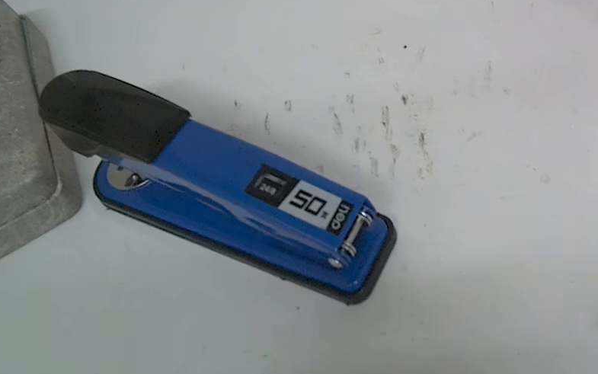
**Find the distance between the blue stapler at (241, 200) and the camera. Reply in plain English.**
The blue stapler at (241, 200) has a depth from the camera of 206 millimeters.

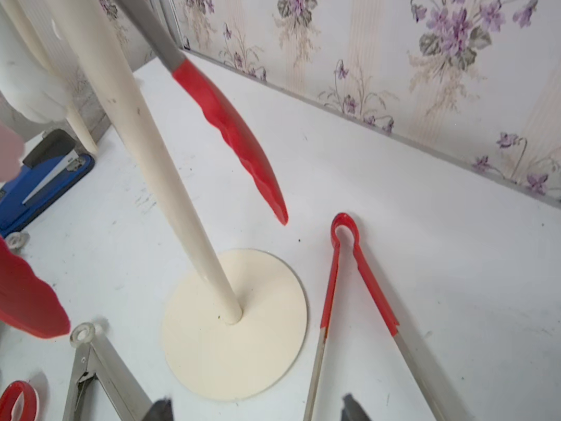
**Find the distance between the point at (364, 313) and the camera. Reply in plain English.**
The point at (364, 313) has a depth from the camera of 324 millimeters.

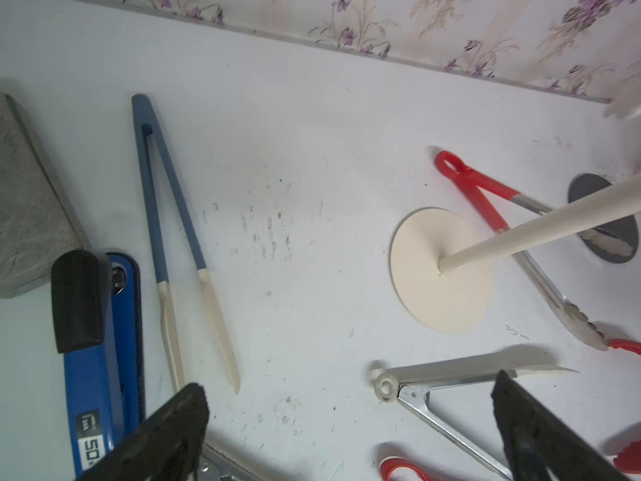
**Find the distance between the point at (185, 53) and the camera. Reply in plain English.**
The point at (185, 53) has a depth from the camera of 346 millimeters.

